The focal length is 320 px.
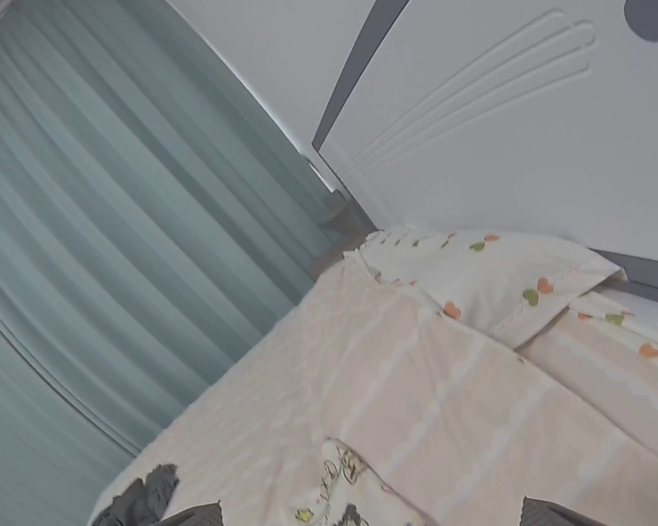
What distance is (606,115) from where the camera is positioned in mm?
235

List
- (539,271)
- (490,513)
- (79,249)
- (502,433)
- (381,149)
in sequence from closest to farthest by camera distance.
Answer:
(490,513), (502,433), (539,271), (381,149), (79,249)

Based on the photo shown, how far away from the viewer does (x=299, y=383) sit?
669mm

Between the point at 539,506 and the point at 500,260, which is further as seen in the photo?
the point at 500,260

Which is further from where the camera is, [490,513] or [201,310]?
[201,310]

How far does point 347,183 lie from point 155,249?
927 millimetres

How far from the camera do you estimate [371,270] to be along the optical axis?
0.659m

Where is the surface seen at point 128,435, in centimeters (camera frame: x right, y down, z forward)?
(-113.8, 86.5, 144.0)

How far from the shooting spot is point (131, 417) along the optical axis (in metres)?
1.447

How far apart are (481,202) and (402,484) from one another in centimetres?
47.1

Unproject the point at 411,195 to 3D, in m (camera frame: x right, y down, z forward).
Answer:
(0.199, -0.170, 0.789)

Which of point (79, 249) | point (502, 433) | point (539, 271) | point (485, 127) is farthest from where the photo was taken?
point (79, 249)

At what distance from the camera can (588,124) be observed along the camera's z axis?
0.860 ft

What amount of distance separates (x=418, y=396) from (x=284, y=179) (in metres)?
1.453

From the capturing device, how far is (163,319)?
4.824 feet

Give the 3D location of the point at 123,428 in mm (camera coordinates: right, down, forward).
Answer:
(-1156, 821, 1436)

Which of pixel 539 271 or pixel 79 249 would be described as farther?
pixel 79 249

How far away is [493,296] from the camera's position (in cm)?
35.9

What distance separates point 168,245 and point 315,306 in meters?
1.053

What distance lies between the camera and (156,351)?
4.815 ft

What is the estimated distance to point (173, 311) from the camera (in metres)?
1.477

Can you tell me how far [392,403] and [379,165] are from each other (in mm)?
671

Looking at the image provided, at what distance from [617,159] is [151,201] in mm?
1631
